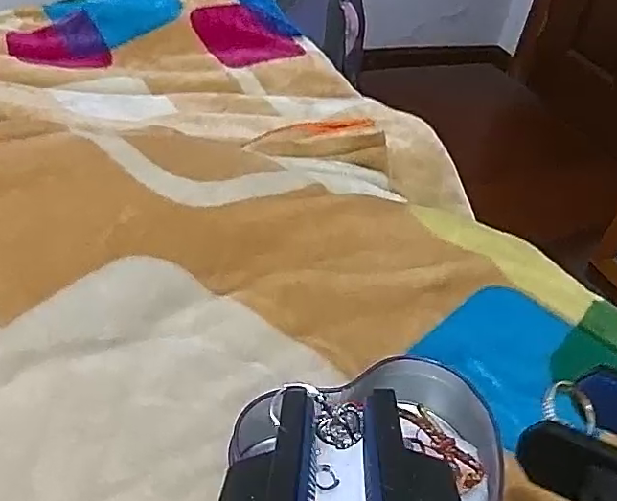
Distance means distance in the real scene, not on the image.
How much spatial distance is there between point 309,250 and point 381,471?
0.768 ft

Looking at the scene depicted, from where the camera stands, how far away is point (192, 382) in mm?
246

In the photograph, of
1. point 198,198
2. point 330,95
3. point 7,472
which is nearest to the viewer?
point 7,472

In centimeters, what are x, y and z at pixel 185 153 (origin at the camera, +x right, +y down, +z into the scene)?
(-7.6, -5.9, 35.4)

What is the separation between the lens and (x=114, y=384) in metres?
0.239

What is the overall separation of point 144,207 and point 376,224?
0.134 m

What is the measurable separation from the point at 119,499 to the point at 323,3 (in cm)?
134.4

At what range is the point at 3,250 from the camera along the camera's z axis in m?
0.258

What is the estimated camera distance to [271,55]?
0.640m

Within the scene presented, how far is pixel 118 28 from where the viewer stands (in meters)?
0.621

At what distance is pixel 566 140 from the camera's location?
1.801m

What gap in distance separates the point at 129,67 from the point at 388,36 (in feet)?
4.539

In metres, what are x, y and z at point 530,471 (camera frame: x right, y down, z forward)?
(0.054, 0.055, 0.131)

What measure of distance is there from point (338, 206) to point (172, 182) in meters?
0.099

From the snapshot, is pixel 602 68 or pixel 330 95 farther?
pixel 602 68

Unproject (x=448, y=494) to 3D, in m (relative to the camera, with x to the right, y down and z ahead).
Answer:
(0.022, 0.039, 0.086)

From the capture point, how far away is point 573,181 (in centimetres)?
161.3

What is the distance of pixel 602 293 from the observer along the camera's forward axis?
123.7cm

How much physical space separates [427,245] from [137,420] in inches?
7.52

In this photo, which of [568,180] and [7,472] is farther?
[568,180]

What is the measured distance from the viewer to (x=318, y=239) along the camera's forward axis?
0.328 metres

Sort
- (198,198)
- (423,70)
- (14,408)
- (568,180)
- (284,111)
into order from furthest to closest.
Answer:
(423,70)
(568,180)
(284,111)
(198,198)
(14,408)

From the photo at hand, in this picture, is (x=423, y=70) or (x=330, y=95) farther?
(x=423, y=70)
